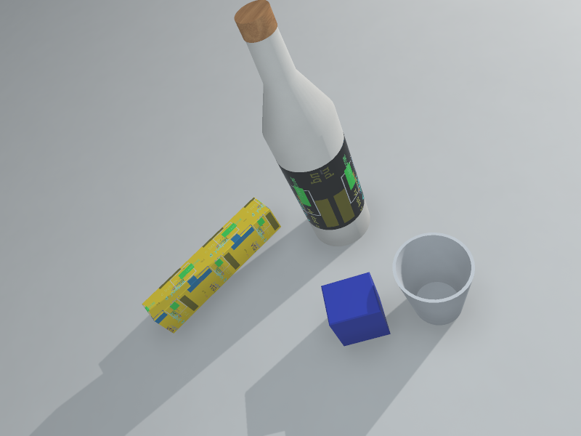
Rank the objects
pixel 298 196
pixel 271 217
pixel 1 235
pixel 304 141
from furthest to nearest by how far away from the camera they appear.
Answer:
pixel 1 235
pixel 271 217
pixel 298 196
pixel 304 141

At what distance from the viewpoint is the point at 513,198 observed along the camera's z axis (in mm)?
500

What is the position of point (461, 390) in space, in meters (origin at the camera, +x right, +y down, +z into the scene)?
(0.164, 0.165, 0.408)

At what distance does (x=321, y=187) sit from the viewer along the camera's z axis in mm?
446

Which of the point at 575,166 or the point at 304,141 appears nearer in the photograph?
the point at 304,141

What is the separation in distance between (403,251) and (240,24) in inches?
9.94

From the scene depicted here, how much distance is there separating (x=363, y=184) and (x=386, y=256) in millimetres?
118

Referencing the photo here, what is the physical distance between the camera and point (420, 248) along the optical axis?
42.8 centimetres

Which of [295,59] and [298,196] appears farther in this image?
[295,59]

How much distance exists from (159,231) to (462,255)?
0.452 m

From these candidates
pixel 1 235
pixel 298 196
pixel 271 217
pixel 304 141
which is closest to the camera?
pixel 304 141

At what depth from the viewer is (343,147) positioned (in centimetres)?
43.2

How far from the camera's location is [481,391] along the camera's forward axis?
0.402m

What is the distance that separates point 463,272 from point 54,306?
1.917 feet

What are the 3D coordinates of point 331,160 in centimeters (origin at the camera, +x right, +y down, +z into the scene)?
(4.1, -5.7, 42.4)

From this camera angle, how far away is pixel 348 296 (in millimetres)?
427

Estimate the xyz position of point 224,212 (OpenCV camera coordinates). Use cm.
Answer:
(-10.0, -0.8, 64.2)

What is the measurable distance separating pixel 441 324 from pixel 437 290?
0.038 m

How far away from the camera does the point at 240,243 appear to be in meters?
0.550

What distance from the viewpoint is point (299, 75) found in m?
0.377

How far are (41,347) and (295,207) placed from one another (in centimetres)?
41.7

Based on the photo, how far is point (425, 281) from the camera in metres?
0.469
